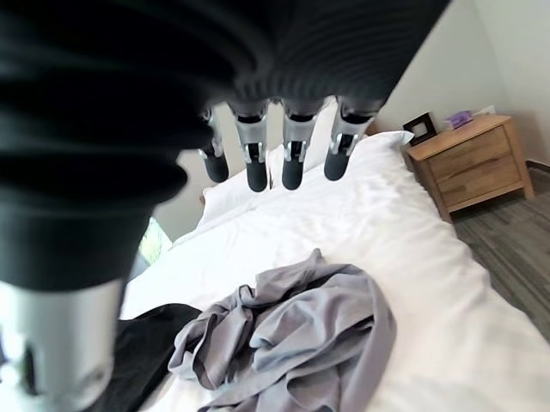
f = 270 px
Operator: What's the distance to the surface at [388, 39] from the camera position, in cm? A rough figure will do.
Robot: Approximately 7 cm
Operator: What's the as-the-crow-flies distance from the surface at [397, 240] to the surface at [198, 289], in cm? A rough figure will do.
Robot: Approximately 47 cm
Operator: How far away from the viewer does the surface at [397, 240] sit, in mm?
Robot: Approximately 500 mm
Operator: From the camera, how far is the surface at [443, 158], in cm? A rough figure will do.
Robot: Approximately 144 cm
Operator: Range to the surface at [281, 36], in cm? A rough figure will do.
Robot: Approximately 6 cm
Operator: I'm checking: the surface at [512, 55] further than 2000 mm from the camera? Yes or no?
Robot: No
